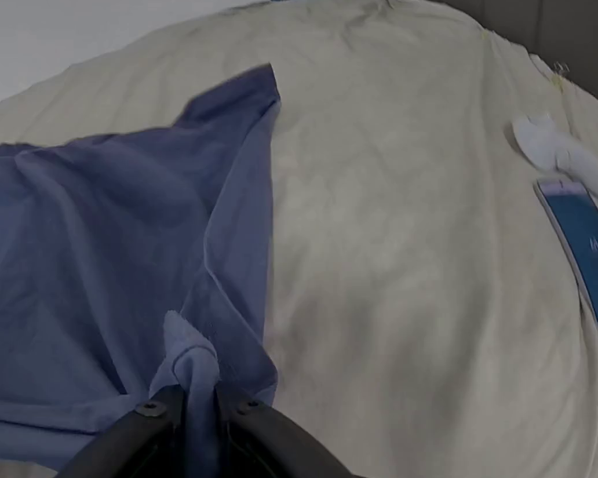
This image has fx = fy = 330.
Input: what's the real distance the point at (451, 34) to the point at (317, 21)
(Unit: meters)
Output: approx. 0.281 meters
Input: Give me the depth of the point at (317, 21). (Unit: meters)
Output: approx. 0.621 meters
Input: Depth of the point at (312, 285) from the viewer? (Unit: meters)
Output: approx. 0.225 meters
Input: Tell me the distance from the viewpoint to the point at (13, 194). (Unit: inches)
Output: approx. 10.6 inches
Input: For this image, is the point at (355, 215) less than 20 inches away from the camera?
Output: yes
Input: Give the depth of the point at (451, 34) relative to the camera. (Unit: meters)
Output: approx. 0.511 meters
